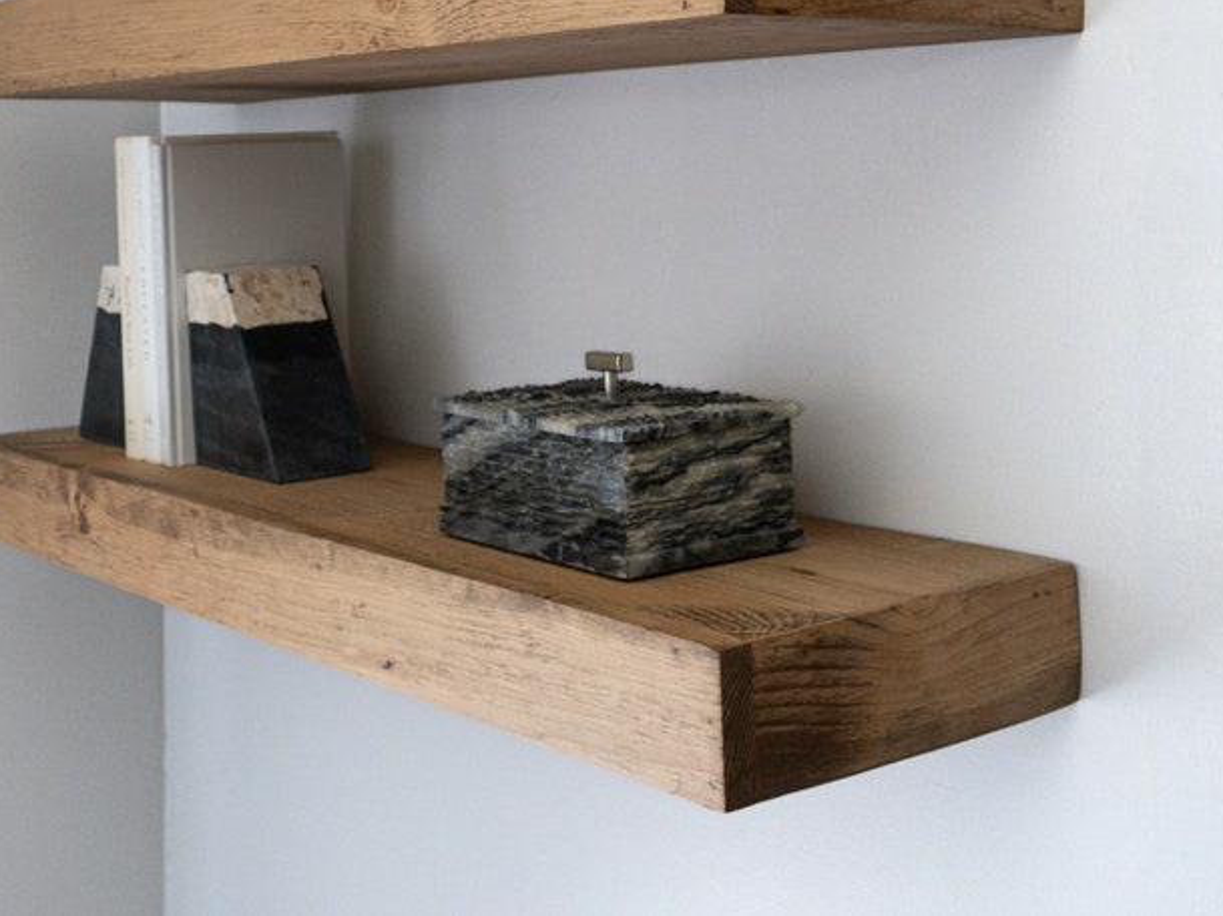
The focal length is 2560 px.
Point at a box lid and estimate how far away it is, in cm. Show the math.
Position in the image: (615, 410)
Edges: (438, 402), (800, 410)
Apparent size = √((800 − 438)² + (410 − 402)²) = 362 px
True size ≈ 22.1 cm
Distance = focal length × true size / apparent size = 2560 × 22.1 / 362 = 156.3 cm
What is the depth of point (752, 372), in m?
1.73
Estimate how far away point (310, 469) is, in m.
1.89
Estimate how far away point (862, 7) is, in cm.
141.6
